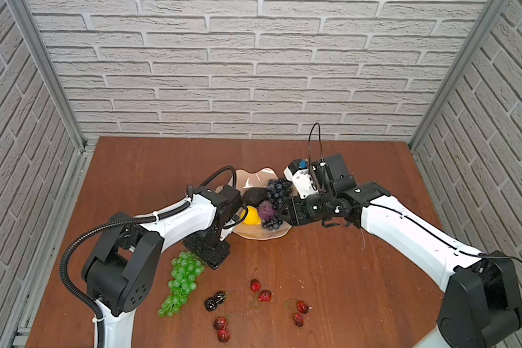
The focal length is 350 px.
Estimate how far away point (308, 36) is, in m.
0.985
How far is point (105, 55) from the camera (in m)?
1.025
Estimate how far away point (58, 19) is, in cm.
93.7
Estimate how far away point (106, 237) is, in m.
0.534
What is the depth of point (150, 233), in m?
0.524
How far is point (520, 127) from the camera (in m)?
0.828
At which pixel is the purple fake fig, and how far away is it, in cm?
(266, 209), 100.1 cm
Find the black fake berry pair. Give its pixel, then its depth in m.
(211, 303), 0.860 m
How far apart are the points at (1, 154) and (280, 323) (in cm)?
78.6
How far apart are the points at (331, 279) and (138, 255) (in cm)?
60.0
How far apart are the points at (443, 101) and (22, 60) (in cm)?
124.5
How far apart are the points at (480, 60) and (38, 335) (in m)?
1.355
